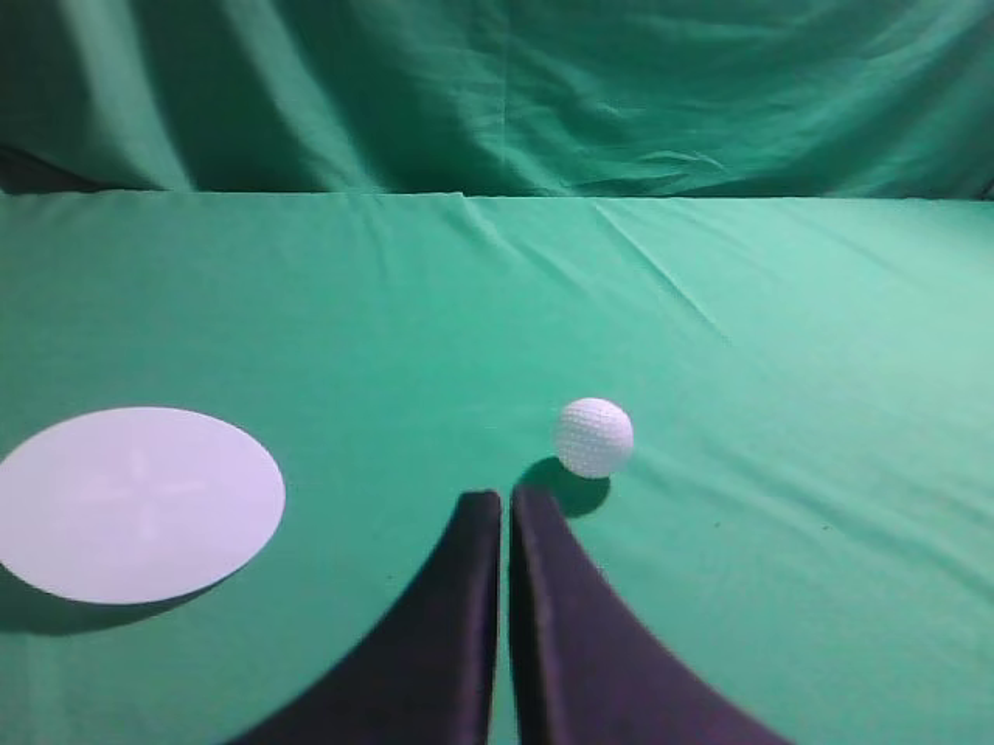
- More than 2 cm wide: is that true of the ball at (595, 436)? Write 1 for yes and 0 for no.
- 1
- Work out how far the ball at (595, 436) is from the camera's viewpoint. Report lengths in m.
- Approximately 0.368 m.
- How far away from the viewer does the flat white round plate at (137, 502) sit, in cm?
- Approximately 33.3 cm.
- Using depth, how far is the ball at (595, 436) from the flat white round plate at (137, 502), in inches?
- Approximately 8.2 in.
